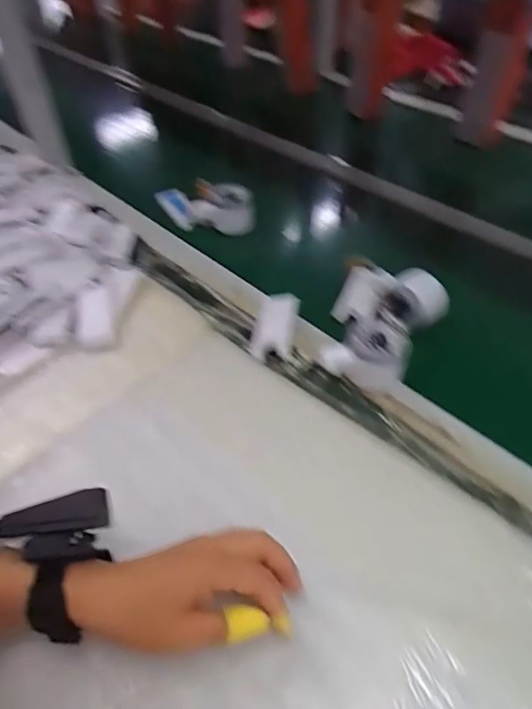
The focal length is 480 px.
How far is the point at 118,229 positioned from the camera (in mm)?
660

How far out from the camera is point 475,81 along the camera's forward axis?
3.021 ft

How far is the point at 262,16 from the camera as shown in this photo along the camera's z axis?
1.37m

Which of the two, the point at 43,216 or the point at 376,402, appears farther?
the point at 43,216

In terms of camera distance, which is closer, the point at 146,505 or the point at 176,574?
the point at 176,574

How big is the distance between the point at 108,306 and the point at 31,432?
17.6 centimetres

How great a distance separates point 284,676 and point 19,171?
32.89 inches

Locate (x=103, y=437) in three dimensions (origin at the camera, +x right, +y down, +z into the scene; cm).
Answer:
(-16.0, 8.1, 46.6)

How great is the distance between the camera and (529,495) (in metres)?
0.42

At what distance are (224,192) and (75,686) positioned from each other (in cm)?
59.4

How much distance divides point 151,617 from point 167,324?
1.053ft

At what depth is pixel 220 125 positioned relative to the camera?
0.94 meters

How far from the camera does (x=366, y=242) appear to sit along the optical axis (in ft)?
3.28

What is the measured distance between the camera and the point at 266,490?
44.9 centimetres

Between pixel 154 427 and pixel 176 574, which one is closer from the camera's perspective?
pixel 176 574

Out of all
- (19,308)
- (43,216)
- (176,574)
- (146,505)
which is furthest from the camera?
(43,216)

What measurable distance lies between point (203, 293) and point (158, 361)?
5.11 inches

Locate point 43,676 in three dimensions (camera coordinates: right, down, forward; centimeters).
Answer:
(-15.8, 22.7, 33.6)

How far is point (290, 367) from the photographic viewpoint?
51.5 cm

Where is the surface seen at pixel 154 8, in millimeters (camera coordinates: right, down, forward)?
(-418, -1292, 1774)

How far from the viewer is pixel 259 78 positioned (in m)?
1.33

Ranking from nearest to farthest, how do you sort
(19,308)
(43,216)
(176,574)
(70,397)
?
(176,574) → (70,397) → (19,308) → (43,216)

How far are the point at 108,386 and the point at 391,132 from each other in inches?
33.67
